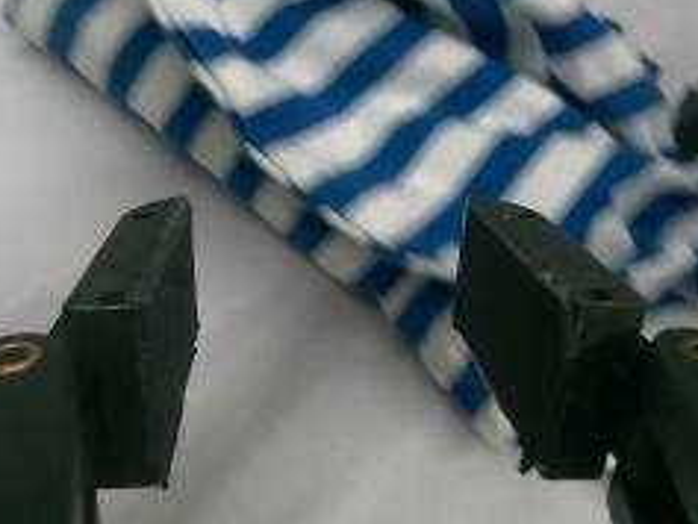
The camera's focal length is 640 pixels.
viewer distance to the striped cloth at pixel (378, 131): 14.9 centimeters
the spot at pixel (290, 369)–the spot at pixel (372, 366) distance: 2.0 centimeters
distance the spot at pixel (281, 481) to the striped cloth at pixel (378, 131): 8.1 centimeters
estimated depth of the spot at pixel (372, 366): 14.8 centimeters
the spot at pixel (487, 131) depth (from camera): 15.5 centimeters
